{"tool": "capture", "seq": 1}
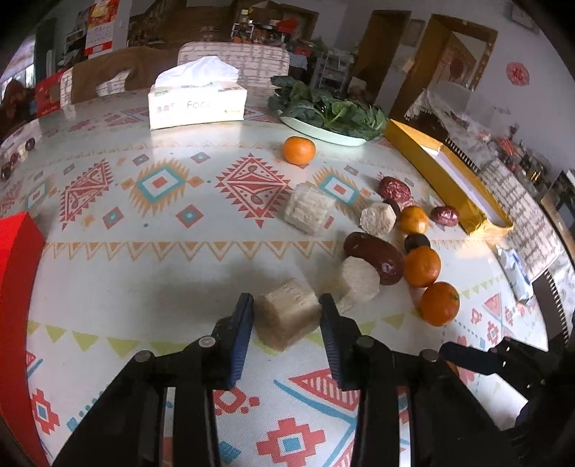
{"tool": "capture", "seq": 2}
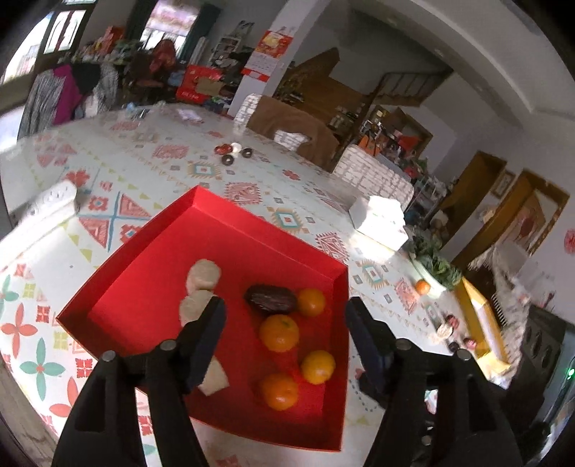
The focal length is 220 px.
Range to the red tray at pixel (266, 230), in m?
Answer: 0.280
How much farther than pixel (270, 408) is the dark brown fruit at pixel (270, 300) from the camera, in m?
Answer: 0.058
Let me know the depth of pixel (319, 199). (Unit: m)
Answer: 0.505
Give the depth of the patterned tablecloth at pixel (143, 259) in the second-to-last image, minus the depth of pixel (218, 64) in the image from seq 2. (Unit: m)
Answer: -1.874
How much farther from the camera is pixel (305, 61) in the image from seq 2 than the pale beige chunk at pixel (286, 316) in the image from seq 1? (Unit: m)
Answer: 2.672
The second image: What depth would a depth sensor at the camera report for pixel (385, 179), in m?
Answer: 0.908
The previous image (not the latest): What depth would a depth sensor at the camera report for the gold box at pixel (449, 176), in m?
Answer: 0.273
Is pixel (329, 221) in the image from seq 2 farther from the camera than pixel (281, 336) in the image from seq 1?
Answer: yes
